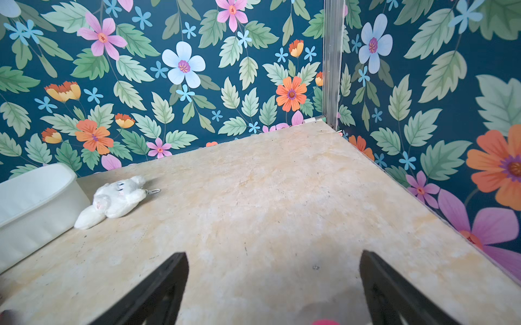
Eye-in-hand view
- Work out how far the small white plush toy is from the camera's viewpoint. Report lengths in centimetres. No need to be exact. Just the number.
= 30
- Ignore everything else; how wide is the small white plush toy, in centimetres? No need to be exact. Just the number.
= 6
